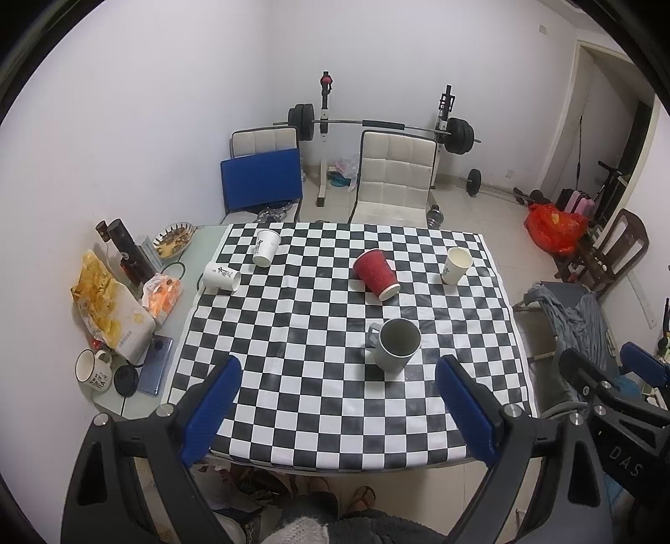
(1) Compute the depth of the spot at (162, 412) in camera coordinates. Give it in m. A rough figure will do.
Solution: 0.07 metres
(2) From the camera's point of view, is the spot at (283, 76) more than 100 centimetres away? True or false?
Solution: true
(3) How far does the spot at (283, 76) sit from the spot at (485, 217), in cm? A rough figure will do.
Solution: 223 centimetres
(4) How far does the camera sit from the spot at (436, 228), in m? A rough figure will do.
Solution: 1.85 metres
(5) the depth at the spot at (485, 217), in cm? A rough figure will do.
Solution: 211 centimetres
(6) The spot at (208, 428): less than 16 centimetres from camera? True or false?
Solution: true
